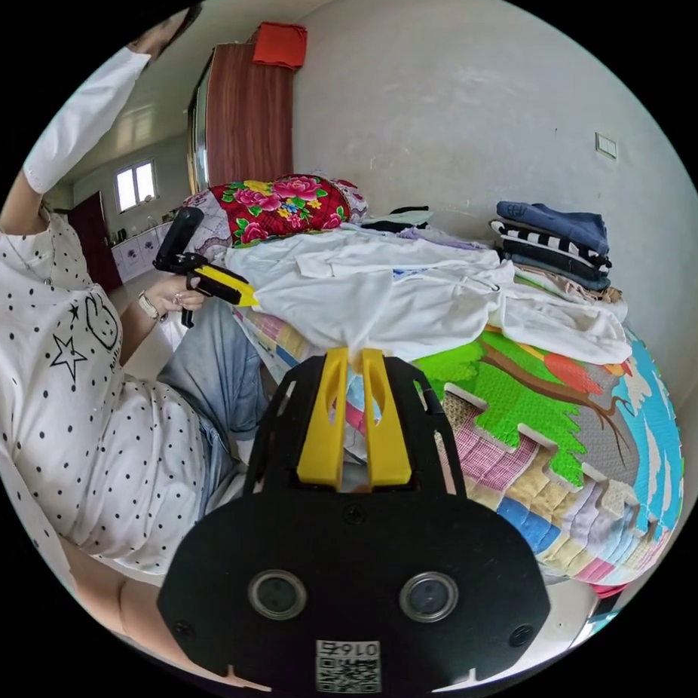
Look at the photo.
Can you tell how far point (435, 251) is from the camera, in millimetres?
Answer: ~641 mm.
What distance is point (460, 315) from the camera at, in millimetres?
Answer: ~261 mm.
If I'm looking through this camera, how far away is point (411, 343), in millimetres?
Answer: ~228 mm.
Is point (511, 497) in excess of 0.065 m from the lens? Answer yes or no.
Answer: Yes.
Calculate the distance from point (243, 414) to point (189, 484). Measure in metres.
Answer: ~0.44 m.
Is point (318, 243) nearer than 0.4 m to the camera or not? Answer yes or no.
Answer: No.
